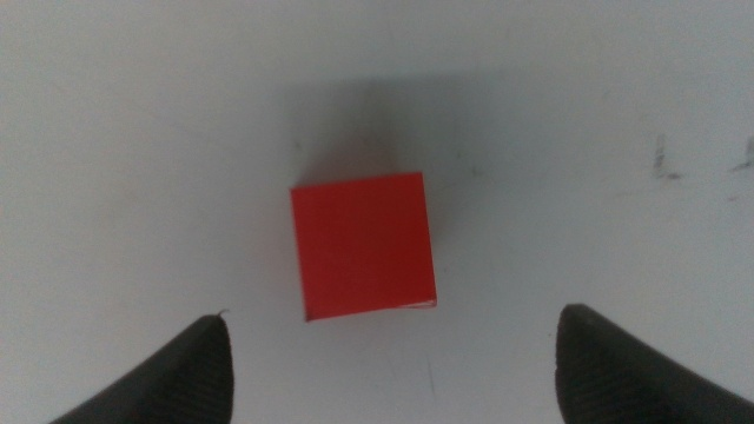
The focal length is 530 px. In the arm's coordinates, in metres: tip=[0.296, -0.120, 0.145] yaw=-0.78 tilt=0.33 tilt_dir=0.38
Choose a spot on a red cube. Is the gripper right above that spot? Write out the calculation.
Red cube: pixel (363, 246)
Spot straight below the gripper: (364, 276)
Error right in the picture ≈ 0.000 m
Error up in the picture ≈ 0.011 m
Picture right, in the arm's axes = (cos(yaw), sin(yaw)) = (cos(-0.78), sin(-0.78)) = (0.711, -0.703)
Picture up, in the arm's axes = (-sin(yaw), cos(yaw)) = (0.703, 0.711)
Move = error right * picture right + error up * picture up = 0.000 * (0.711, -0.703) + 0.011 * (0.703, 0.711) = (0.008, 0.008) m
Target = tip + move = (0.296, -0.120) + (0.008, 0.008) = (0.304, -0.112) m
Distance to move = sqrt(0.008^2 + 0.008^2) = 0.011 m
Lined up (within 0.02 m)? 0.011 < 0.02, so yes
